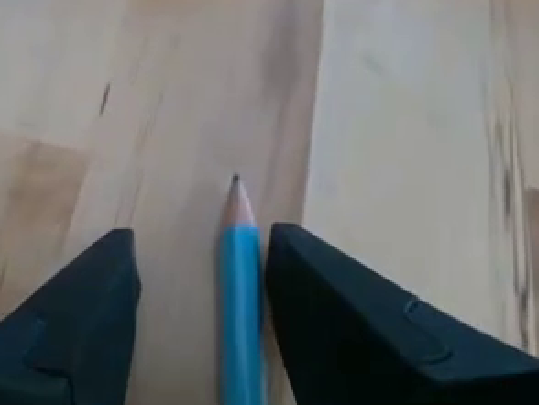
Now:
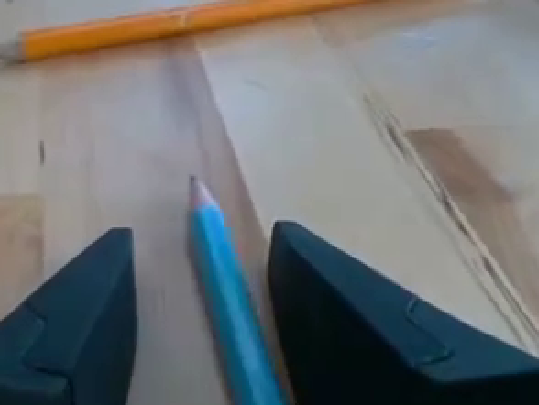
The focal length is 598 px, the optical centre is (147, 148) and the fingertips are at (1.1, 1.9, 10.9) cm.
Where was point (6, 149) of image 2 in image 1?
[70, 83]
